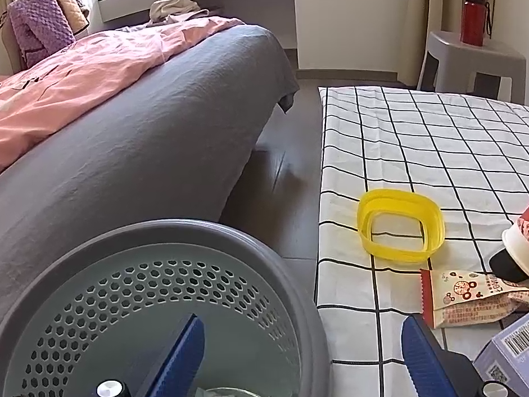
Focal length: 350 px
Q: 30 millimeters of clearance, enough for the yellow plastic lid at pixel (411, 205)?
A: No.
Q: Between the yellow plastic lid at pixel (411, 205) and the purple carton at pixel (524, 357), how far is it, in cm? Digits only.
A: 16.7
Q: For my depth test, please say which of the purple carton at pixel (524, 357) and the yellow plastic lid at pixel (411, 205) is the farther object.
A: yellow plastic lid
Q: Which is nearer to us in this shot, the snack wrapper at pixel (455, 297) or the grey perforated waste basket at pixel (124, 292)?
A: snack wrapper
